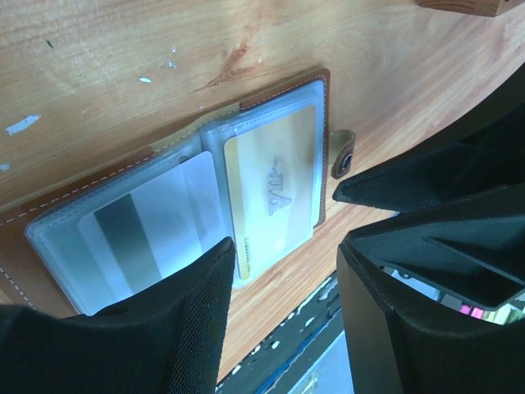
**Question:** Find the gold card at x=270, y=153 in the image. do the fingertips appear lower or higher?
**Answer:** In the image, the fingertips appear lower than the gold card at x=270, y=153.

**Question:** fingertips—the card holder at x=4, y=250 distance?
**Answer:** The card holder at x=4, y=250 is 9.5 centimeters away.

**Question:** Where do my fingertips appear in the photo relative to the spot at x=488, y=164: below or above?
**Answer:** In the photo, the fingertips are below the spot at x=488, y=164.

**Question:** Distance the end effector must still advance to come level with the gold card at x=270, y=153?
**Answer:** 3.8 centimeters forward.

